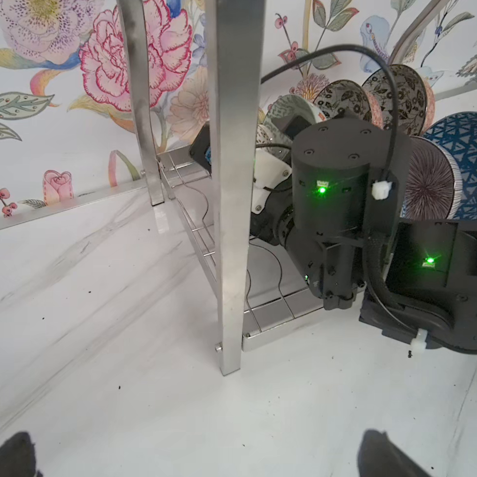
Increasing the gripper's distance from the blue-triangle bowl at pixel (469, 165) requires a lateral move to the left.
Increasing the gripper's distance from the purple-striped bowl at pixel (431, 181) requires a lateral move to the left.
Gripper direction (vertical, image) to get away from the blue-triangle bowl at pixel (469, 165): down.
